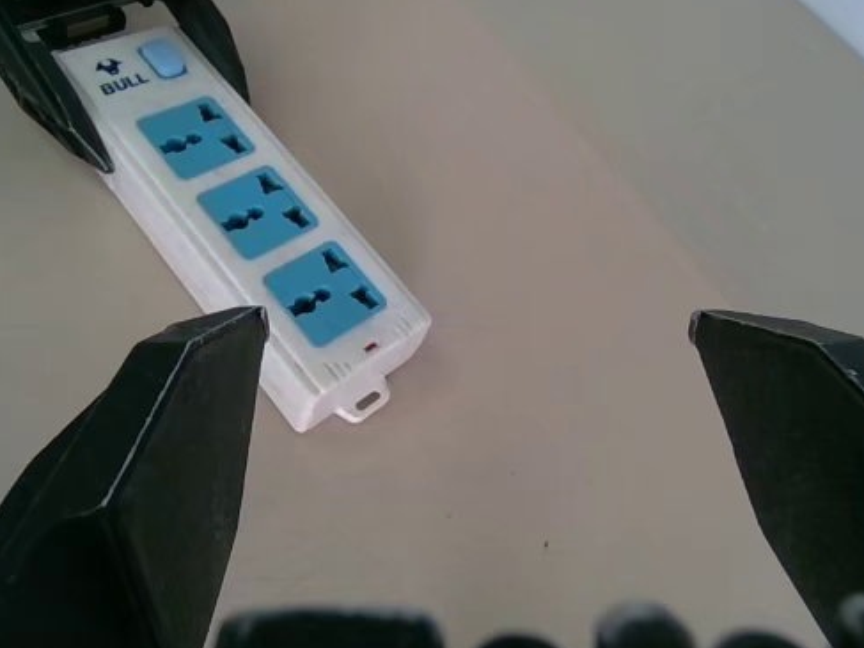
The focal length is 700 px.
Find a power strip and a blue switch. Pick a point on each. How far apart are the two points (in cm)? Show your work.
Power strip: at (242, 222), depth ≈ 25.4 cm
Blue switch: at (162, 54), depth ≈ 27.8 cm
Gap across the image ≈ 7.9 cm
Depth gap = 27.8 - 25.4 = 2.4 cm
Straight-line distance = sqrt(gap across the image^2 + depth gap^2) = sqrt(7.9^2 + 2.4^2) = 8.3 cm
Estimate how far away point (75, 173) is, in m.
0.278
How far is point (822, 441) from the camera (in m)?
0.073
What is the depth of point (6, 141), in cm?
27.6
